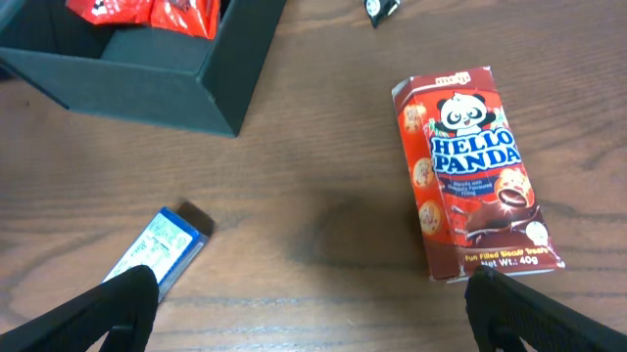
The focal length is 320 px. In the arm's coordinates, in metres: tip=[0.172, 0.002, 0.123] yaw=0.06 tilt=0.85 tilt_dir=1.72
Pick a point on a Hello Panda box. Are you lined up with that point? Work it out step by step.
Hello Panda box: pixel (484, 228)
Spot straight below the gripper: (331, 304)
Offset right in the picture ≈ 0.094 m
Offset up in the picture ≈ 0.040 m
Picture right, in the arm's axes = (cos(yaw), sin(yaw)) = (cos(0.06), sin(0.06)) = (0.998, 0.060)
Picture up, in the arm's axes = (-sin(yaw), cos(yaw)) = (-0.060, 0.998)
Move = offset right × picture right + offset up × picture up = 0.094 × (0.998, 0.060) + 0.040 × (-0.060, 0.998) = (0.091, 0.046) m
Goal = tip + move = (0.172, 0.002) + (0.091, 0.046) = (0.263, 0.048) m
Length of the move = √(0.091² + 0.046²) = 0.102 m
Lined up (within 0.02 m)? 0.102 ≥ 0.02, so no
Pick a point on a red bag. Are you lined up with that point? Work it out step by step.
Red bag: pixel (186, 16)
Spot straight below the gripper: (331, 304)
Offset right in the picture ≈ -0.131 m
Offset up in the picture ≈ 0.252 m
Picture right, in the arm's axes = (cos(yaw), sin(yaw)) = (cos(0.06), sin(0.06)) = (0.998, 0.060)
Picture up, in the arm's axes = (-sin(yaw), cos(yaw)) = (-0.060, 0.998)
Move = offset right × picture right + offset up × picture up = -0.131 × (0.998, 0.060) + 0.252 × (-0.060, 0.998) = (-0.146, 0.244) m
Goal = tip + move = (0.172, 0.002) + (-0.146, 0.244) = (0.026, 0.246) m
Length of the move = √((-0.146)² + 0.244²) = 0.284 m
Lined up (within 0.02 m)? 0.284 ≥ 0.02, so no
